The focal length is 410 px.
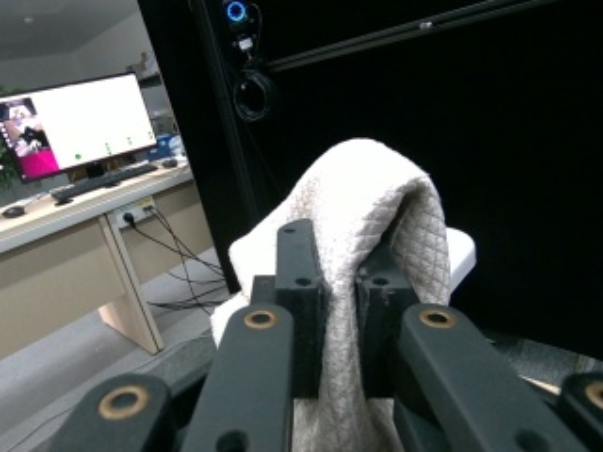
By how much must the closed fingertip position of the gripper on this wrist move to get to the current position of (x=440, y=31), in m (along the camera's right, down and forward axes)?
(0.328, -0.481, 0.880)

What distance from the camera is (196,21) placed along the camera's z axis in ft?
4.53

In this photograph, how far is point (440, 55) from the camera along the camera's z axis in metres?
1.04

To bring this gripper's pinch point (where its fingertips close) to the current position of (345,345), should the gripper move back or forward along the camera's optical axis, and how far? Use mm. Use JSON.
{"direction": "back", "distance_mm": 25}

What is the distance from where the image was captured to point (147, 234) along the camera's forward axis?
1729mm

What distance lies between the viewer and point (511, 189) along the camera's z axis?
3.514ft

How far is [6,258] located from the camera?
1.36m

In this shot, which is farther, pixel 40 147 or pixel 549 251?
pixel 40 147

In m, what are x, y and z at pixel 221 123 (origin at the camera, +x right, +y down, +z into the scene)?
(-0.298, -0.381, 1.513)

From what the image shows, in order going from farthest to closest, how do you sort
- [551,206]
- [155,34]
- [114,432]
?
[155,34]
[551,206]
[114,432]

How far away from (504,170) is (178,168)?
1.32m

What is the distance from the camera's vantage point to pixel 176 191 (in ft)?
5.87

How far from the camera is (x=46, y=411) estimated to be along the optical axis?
1.62 metres

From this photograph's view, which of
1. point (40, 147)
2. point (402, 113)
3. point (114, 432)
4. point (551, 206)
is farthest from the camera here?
point (40, 147)

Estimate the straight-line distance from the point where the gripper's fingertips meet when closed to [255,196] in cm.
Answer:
148.3

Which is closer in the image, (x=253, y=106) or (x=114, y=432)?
(x=114, y=432)

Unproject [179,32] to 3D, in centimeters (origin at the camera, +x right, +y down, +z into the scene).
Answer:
(-41.1, -65.3, 136.8)

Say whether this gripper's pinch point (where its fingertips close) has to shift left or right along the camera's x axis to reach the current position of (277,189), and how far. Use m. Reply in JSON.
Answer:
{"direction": "left", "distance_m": 0.100}

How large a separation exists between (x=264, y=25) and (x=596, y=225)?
1.10 m

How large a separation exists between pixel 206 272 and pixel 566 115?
2.05 meters

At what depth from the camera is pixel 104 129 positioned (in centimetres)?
186.9

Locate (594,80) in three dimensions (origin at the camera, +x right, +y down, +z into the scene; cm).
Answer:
(62.5, -31.2, 87.8)

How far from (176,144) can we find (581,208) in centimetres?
176.7

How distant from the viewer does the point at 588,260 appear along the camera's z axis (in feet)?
3.37

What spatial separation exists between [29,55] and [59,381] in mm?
7110

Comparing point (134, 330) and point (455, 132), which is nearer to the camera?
point (455, 132)

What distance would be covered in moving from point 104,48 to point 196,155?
712.6 cm
